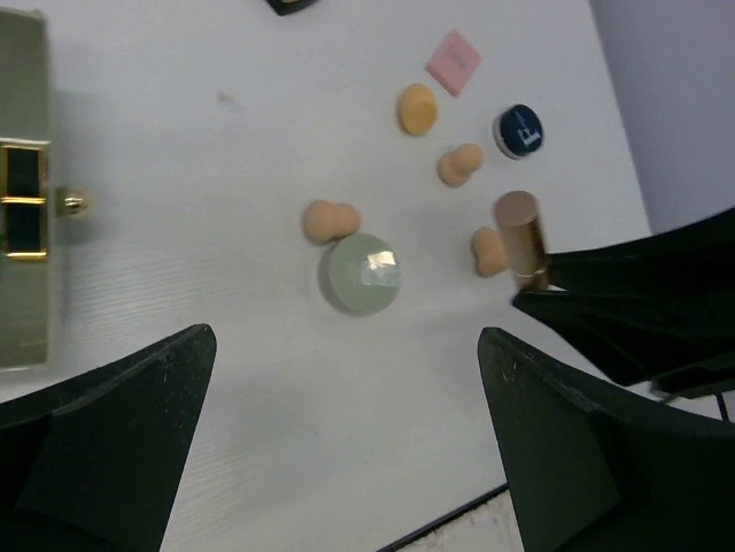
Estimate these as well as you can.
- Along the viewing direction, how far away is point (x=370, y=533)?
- About 41.0 cm.
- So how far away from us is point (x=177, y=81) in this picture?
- About 39.3 cm.
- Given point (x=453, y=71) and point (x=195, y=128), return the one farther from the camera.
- Point (x=453, y=71).
